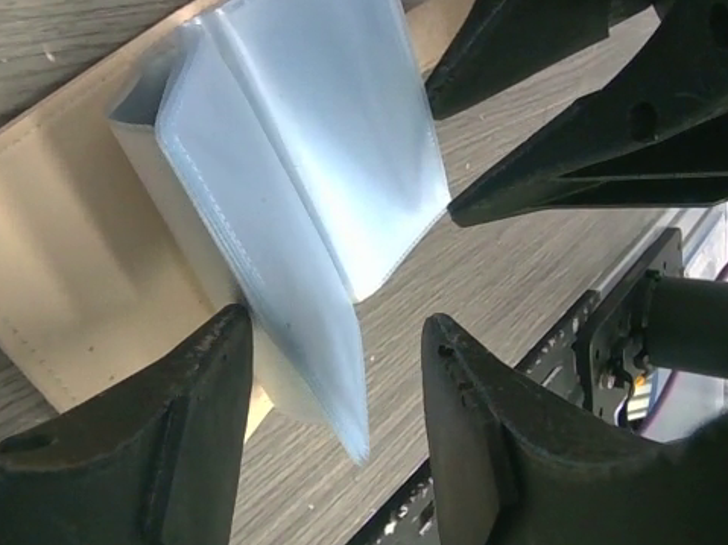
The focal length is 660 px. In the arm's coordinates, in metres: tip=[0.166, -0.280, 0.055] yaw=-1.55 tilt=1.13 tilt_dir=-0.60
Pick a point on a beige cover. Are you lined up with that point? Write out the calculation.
Beige cover: at (34, 225)
Going straight down, the gripper lands at: (297, 318)
Offset right in the image ≈ -0.049 m
Offset up in the image ≈ 0.023 m
Image right, in the arm's axes = (cos(yaw), sin(yaw)) = (cos(-1.55), sin(-1.55)) = (0.021, -1.000)
Image up, in the arm's axes = (-sin(yaw), cos(yaw)) = (1.000, 0.021)
Move = offset right × image right + offset up × image up = -0.049 × (0.021, -1.000) + 0.023 × (1.000, 0.021) = (0.022, 0.049) m
New position = tip + move = (0.166, -0.280) + (0.022, 0.049) = (0.188, -0.231) m
Length of the move = √(0.022² + 0.049²) = 0.054 m
Lined up (within 0.02 m)? 0.054 ≥ 0.02, so no
